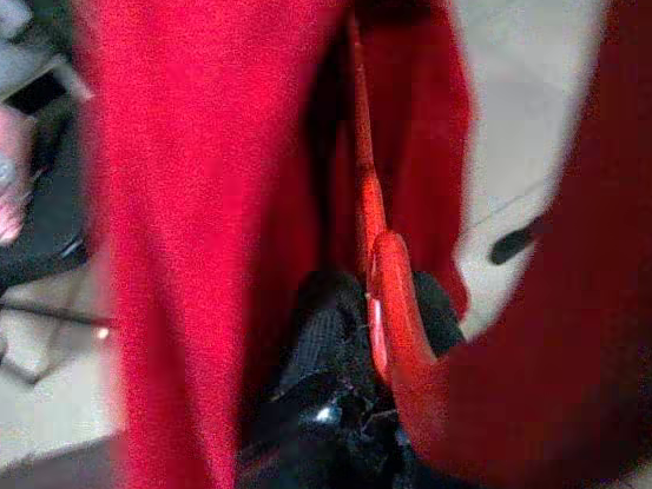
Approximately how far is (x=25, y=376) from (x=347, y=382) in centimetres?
128.4

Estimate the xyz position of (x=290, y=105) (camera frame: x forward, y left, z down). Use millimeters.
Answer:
(73, 5, -21)

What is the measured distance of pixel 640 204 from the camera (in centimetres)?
5.1

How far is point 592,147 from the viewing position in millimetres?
59

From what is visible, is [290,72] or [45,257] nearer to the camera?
[290,72]

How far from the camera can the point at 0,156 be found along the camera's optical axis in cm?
80.0

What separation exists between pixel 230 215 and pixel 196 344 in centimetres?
2.0

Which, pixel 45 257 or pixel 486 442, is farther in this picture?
pixel 45 257

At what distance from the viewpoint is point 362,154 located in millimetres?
110

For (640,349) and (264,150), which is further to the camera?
(264,150)

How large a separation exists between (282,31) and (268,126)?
15 millimetres

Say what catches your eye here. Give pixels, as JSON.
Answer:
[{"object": "red hanger", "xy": [373, 265]}]

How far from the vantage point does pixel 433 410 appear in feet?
0.20

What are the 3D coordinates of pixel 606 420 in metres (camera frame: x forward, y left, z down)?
(0.055, -0.033, 0.020)

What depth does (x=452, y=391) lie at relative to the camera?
6.1cm

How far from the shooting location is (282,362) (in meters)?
0.07

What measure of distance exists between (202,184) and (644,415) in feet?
0.22

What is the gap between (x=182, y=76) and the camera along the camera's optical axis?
0.249 ft
